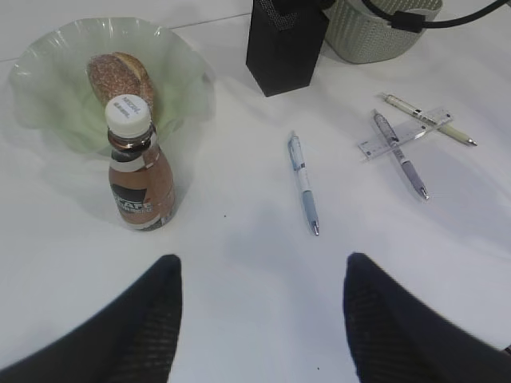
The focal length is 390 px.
The bottle located at 140,173 lands on which side, right or left, if the image is flipped side-to-side? Answer in JSON. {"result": "right"}
Would shifting the gripper slightly rightward, as seen by the camera, bring it nearer to the bottle located at 140,173? Answer in JSON. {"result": "no"}
